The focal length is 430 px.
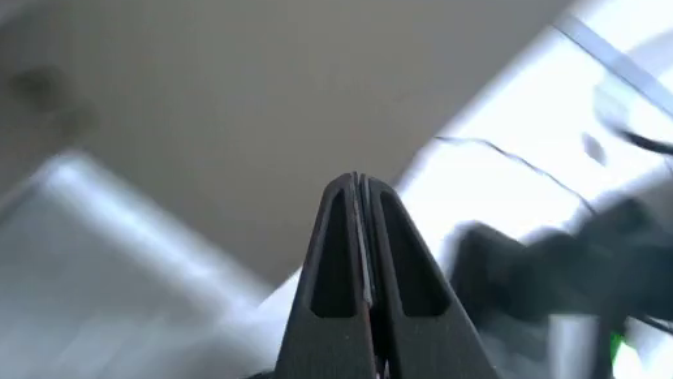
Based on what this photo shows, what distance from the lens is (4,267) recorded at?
604mm

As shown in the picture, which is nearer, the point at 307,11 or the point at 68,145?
the point at 307,11

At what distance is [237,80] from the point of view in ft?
1.415

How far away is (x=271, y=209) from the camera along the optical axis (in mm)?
592

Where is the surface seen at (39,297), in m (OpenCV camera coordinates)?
(-0.446, 0.162, 0.618)

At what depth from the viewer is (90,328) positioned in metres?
0.638

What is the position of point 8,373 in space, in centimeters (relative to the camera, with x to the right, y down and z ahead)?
(-45.6, 25.5, 56.5)

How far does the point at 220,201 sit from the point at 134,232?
0.231 m

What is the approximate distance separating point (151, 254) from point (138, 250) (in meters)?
0.023

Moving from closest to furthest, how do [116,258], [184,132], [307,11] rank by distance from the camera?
[307,11] < [184,132] < [116,258]

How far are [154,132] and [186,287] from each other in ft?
1.117

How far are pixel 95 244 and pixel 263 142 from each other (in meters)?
0.398

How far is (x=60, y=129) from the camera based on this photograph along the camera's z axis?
0.554 meters

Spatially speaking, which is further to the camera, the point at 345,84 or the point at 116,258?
the point at 116,258

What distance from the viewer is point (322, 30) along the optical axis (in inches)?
14.63

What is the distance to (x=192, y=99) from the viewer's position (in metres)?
0.464

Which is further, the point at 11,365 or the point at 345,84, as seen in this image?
the point at 11,365

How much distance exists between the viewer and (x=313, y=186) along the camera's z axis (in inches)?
21.17

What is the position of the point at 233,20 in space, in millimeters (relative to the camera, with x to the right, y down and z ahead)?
(-91, -150, 381)

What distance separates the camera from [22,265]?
620 millimetres

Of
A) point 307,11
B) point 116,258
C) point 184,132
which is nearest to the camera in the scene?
point 307,11

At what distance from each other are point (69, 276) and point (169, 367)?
21.5 centimetres

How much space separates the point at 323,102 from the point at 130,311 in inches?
19.71
